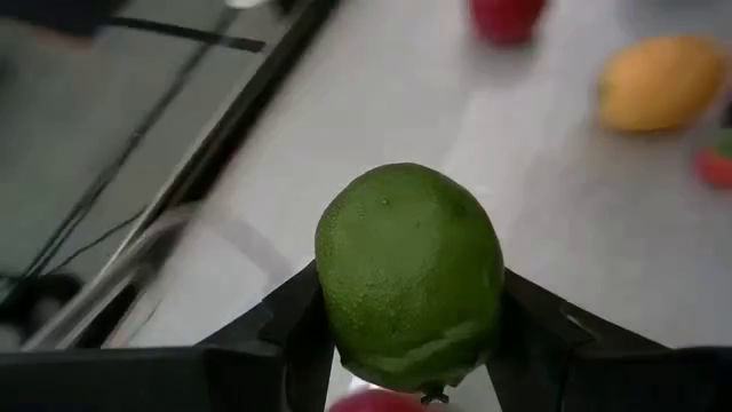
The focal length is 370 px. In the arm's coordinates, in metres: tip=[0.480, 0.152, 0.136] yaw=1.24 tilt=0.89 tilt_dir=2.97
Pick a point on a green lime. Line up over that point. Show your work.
Green lime: pixel (408, 269)
Going straight down, the gripper lands at: (403, 273)
Offset right in the picture ≈ 0.005 m
Offset up in the picture ≈ -0.011 m
Picture right, in the arm's axes = (cos(yaw), sin(yaw)) = (cos(1.24), sin(1.24)) = (0.325, 0.946)
Picture up, in the arm's axes = (-sin(yaw), cos(yaw)) = (-0.946, 0.325)
Move = offset right × picture right + offset up × picture up = 0.005 × (0.325, 0.946) + (-0.011) × (-0.946, 0.325) = (0.012, 0.001) m
New position = tip + move = (0.480, 0.152) + (0.012, 0.001) = (0.492, 0.153) m
Length of the move = √(0.012² + 0.001²) = 0.012 m
Already lined up (within 0.02 m)? 0.012 < 0.02, so yes
